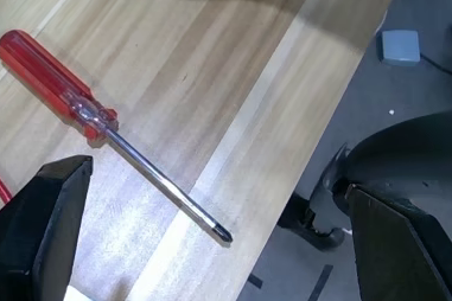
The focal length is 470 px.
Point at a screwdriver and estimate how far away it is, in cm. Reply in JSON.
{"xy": [68, 95], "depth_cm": 27.1}
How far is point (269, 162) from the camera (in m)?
0.281
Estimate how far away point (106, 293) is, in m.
0.255
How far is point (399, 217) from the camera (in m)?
0.100
